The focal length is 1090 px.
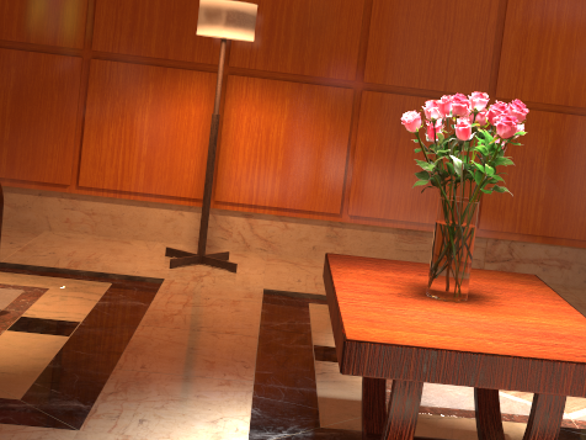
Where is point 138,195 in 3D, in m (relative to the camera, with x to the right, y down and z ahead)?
(-0.91, -0.15, 6.54)

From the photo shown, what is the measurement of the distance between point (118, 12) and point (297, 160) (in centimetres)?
135

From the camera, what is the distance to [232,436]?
3.39 meters

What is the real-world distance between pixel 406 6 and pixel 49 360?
333 cm

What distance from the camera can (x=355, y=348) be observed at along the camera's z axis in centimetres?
253

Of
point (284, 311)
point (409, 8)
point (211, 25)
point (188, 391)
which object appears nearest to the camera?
point (188, 391)

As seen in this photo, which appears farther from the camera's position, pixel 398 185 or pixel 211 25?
pixel 398 185

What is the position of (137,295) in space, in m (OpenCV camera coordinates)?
(-0.72, 0.35, 5.16)

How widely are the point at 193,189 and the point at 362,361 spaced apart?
409cm

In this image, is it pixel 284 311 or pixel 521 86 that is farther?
pixel 521 86

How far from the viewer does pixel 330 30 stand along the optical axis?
6391 mm

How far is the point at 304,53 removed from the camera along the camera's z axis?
641cm

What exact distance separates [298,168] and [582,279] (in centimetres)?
188

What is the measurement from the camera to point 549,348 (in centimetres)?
265

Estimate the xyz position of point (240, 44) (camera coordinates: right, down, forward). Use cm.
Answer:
(-31, -103, 640)

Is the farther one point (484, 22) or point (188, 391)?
point (484, 22)

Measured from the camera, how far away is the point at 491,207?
6546mm

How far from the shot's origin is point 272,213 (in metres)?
6.56

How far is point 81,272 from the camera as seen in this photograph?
552cm

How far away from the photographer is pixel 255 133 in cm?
648

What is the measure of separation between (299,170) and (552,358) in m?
4.04

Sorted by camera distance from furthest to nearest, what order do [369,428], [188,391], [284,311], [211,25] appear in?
[211,25], [284,311], [188,391], [369,428]

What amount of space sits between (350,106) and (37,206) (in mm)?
1948
